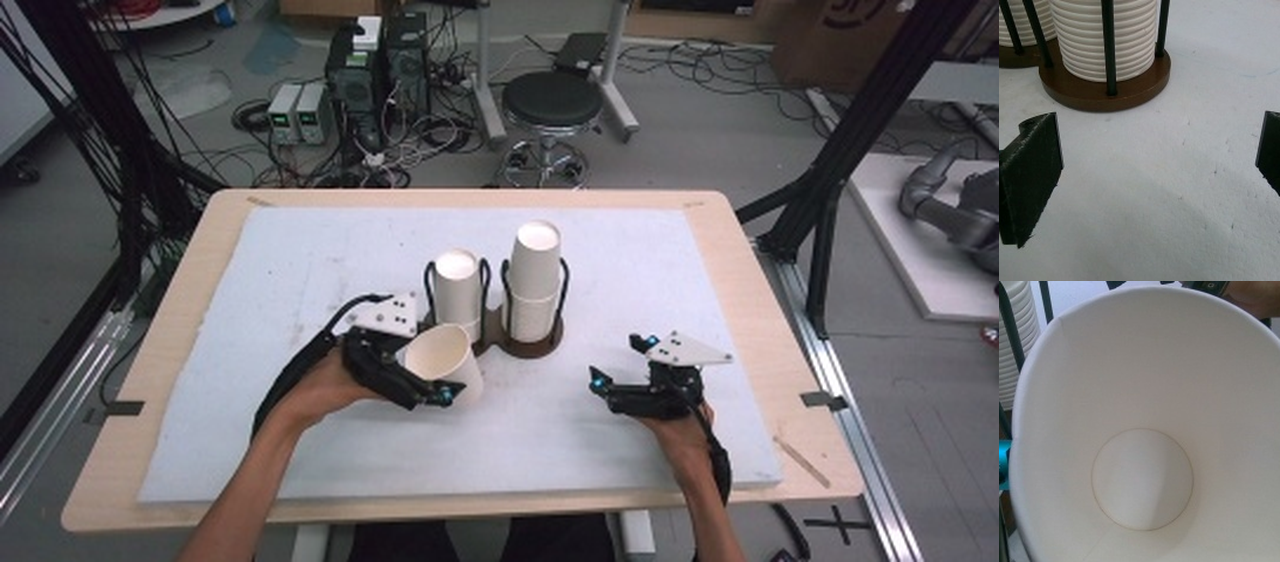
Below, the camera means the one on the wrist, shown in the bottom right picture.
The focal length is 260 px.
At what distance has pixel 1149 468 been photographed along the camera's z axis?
146 millimetres

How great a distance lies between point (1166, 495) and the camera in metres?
0.14

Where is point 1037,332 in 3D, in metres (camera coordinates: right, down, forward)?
(-0.079, -0.068, 0.196)

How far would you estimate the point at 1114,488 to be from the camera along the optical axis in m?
0.14

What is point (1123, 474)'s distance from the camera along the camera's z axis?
0.471ft

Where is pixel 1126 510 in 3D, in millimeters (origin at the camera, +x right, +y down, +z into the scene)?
(-7, 47, 138)

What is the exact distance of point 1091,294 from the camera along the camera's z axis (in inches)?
14.63

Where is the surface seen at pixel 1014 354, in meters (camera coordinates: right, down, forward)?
(-0.082, -0.043, 0.164)

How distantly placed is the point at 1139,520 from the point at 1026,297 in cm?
15.7

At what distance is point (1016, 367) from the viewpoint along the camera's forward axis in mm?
185

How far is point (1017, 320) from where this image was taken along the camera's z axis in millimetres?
166

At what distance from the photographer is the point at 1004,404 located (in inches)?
8.10

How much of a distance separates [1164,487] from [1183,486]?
1.0cm

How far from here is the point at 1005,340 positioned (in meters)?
0.17

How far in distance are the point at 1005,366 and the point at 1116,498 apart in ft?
0.40
